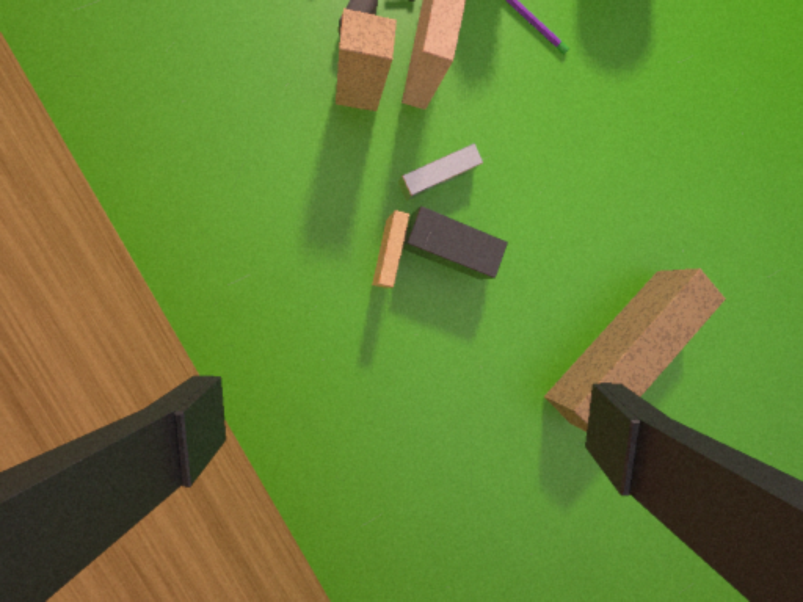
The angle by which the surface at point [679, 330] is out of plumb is 90°.
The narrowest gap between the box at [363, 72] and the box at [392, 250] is 0.104 meters.
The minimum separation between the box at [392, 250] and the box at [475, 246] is 0.005 meters.
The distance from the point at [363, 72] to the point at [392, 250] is 0.144 meters.
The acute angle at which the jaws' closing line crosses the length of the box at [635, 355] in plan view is 46°.
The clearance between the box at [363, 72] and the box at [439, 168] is 0.069 meters.
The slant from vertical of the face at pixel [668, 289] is 1°.
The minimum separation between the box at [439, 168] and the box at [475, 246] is 0.013 meters.
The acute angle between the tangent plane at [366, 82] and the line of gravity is 0°.
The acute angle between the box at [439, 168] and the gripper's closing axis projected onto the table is 27°.
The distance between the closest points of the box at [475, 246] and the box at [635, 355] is 0.137 meters.
